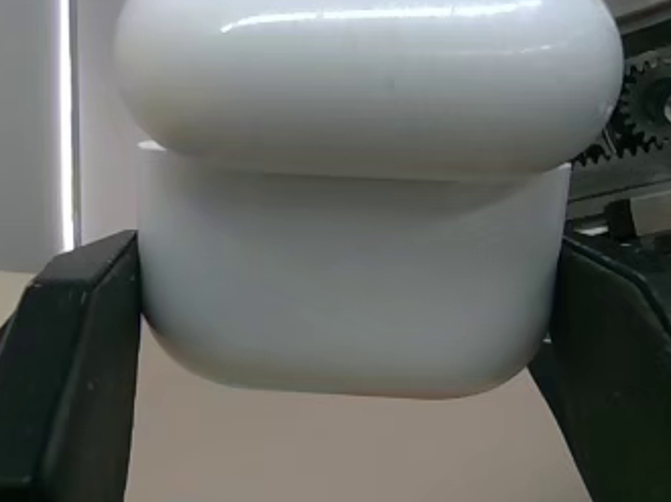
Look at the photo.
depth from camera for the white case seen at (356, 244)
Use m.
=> Approx. 0.091 m
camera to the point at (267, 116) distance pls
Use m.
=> Approx. 0.078 m
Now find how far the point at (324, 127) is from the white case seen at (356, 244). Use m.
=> Approx. 0.018 m
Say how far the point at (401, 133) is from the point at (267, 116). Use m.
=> Approx. 0.013 m
